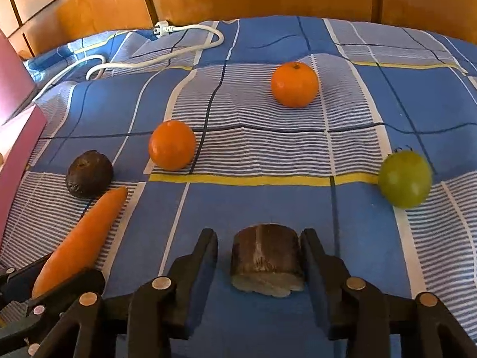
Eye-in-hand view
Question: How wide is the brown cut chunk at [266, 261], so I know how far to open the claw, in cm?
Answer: 2.9 centimetres

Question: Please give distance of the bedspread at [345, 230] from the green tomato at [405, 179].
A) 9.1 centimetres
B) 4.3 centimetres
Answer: B)

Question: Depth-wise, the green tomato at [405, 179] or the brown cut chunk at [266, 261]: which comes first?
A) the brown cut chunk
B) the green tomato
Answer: A)

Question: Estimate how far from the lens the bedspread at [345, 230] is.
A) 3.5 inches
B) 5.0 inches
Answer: B)

